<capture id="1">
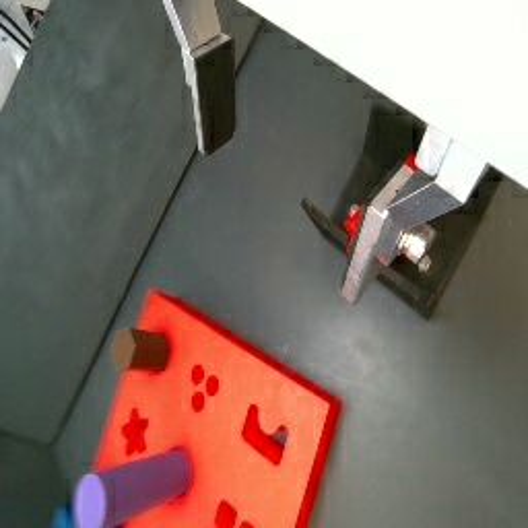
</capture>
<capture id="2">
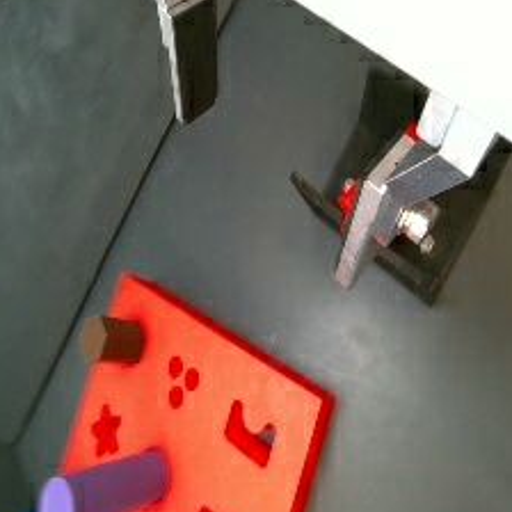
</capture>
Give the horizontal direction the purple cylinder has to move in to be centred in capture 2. right
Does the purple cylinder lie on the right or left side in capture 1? left
